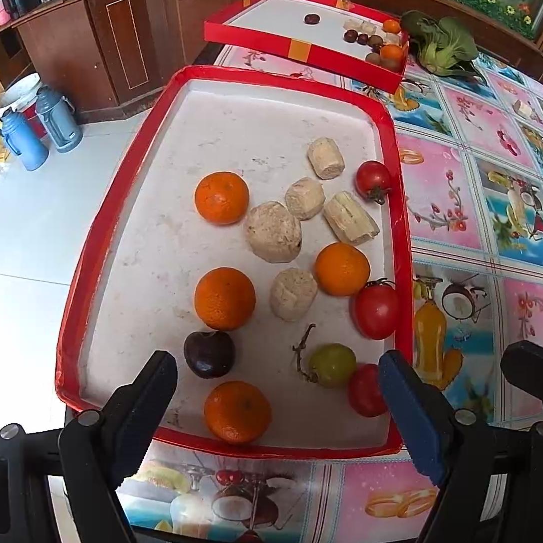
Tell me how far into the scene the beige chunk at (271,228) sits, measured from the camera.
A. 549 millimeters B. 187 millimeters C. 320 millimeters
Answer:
B. 187 millimeters
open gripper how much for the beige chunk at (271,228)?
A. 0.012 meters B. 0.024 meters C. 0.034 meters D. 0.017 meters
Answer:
C. 0.034 meters
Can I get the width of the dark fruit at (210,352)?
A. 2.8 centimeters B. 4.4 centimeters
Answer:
A. 2.8 centimeters
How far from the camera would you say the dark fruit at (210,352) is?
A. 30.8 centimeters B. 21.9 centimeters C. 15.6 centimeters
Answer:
C. 15.6 centimeters
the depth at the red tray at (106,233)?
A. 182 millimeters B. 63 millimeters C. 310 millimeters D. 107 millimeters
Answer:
A. 182 millimeters
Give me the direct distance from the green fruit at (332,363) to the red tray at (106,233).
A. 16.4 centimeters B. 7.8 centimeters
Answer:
A. 16.4 centimeters
